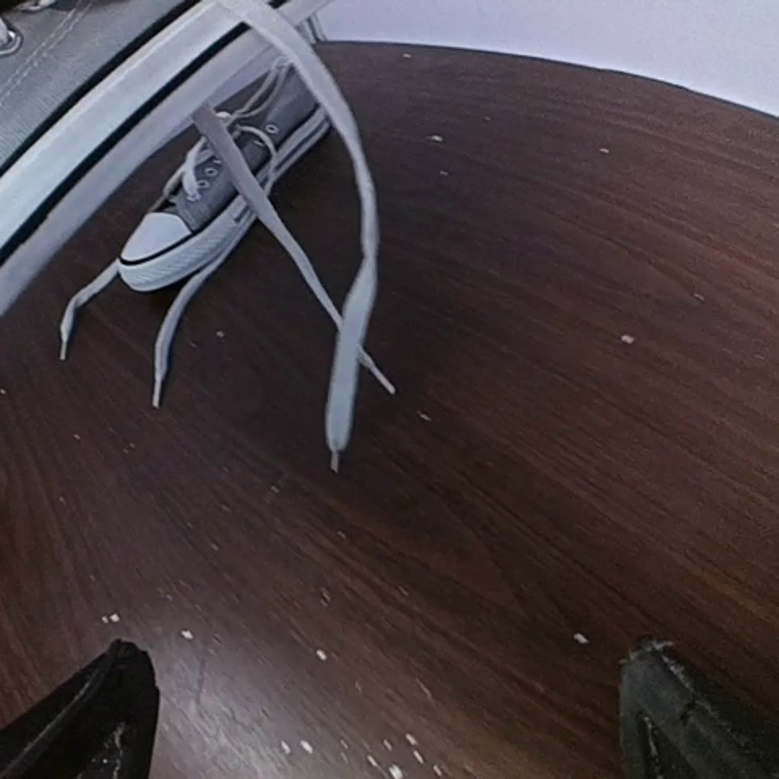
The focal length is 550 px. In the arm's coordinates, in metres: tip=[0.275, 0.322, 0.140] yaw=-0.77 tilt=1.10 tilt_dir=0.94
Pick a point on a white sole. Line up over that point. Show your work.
White sole: at (13, 252)
Where the gripper would land: (478, 716)
Gap right in the picture ≈ -0.071 m
Gap up in the picture ≈ 0.079 m
Picture right, in the arm's axes = (cos(yaw), sin(yaw)) = (cos(-0.77), sin(-0.77)) = (0.718, -0.696)
Picture up, in the arm's axes = (-sin(yaw), cos(yaw)) = (0.696, 0.718)
Move = gap right * picture right + gap up * picture up = -0.071 * (0.718, -0.696) + 0.079 * (0.696, 0.718) = (0.004, 0.106) m
Goal = tip + move = (0.275, 0.322) + (0.004, 0.106) = (0.279, 0.428) m
Length of the move = sqrt(0.004^2 + 0.106^2) = 0.106 m
Lined up to begin with (within 0.02 m)? 0.106 >= 0.02, so no
